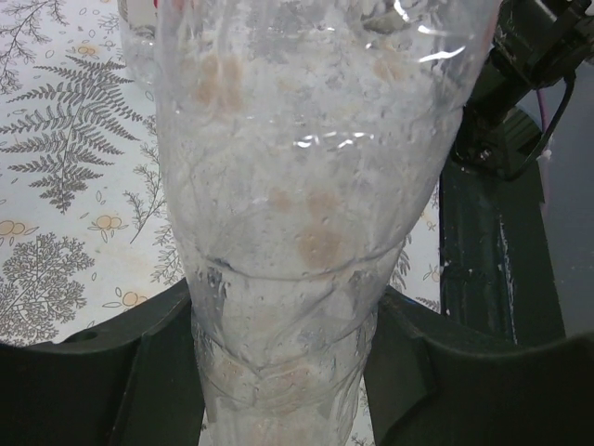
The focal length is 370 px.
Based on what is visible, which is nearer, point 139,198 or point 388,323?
point 388,323

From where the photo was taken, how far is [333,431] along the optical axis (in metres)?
0.11

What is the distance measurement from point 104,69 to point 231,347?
1.068 feet

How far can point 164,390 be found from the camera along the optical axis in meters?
0.08

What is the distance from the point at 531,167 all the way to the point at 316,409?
1.436 ft

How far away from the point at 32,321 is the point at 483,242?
1.206 ft

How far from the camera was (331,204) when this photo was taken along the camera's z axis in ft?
0.23

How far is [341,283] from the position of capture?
0.08m

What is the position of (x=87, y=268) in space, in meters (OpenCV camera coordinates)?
(-0.135, 0.028, 0.241)

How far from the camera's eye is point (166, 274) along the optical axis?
0.830 ft

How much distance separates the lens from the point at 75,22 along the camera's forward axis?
1.109ft

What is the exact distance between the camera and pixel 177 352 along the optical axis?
0.296ft

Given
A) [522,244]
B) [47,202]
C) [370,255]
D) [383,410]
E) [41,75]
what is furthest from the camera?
[522,244]

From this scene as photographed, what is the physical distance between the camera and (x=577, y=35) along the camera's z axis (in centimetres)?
31.3

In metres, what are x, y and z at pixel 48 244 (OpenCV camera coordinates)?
(-0.161, 0.012, 0.241)

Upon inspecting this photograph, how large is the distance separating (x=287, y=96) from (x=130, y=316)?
6.2 centimetres

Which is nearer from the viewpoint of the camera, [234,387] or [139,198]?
[234,387]
